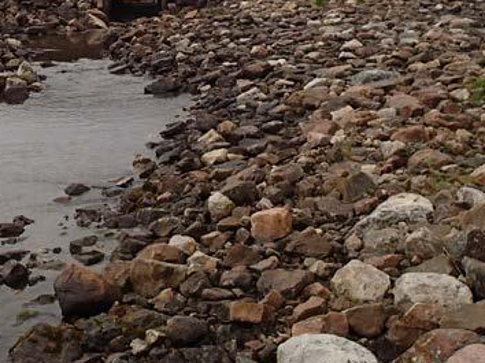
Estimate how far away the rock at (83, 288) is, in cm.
392.2
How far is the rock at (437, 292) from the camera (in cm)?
329.3
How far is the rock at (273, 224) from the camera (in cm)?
430.9
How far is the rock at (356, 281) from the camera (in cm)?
350.2
